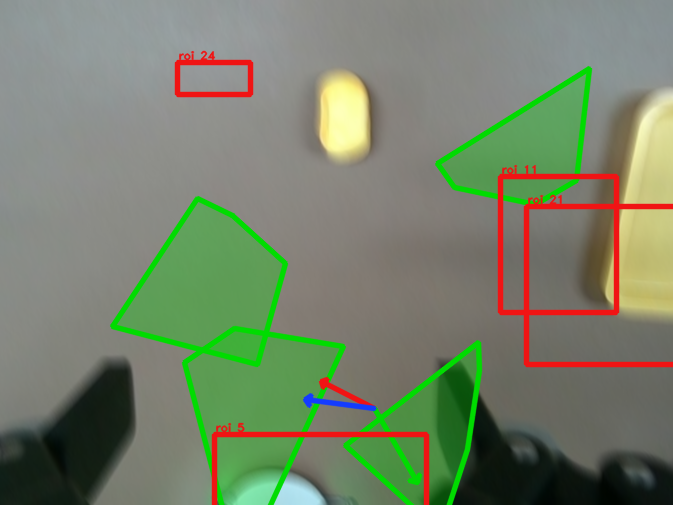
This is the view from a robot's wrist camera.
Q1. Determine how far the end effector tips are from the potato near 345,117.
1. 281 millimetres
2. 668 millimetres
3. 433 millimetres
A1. 3

